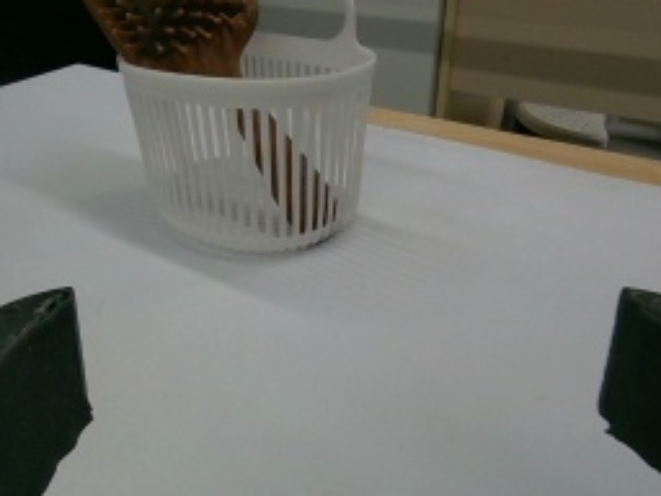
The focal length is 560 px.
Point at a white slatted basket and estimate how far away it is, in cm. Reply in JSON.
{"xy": [244, 158], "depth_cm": 26.7}
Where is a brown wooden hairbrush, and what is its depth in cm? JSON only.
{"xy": [171, 9], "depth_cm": 27.5}
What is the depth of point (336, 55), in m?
0.302
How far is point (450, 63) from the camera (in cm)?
144.8
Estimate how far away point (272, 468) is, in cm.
19.5
